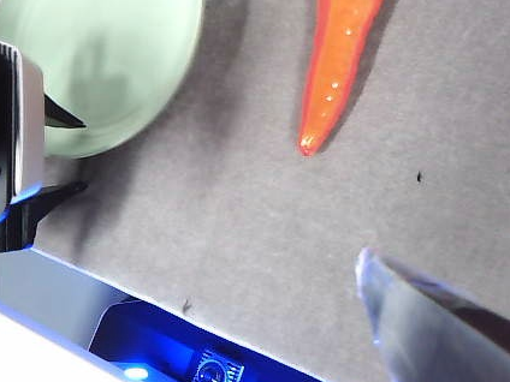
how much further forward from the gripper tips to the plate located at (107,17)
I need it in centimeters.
32.9cm or so.
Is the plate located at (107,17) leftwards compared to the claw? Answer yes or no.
Yes.
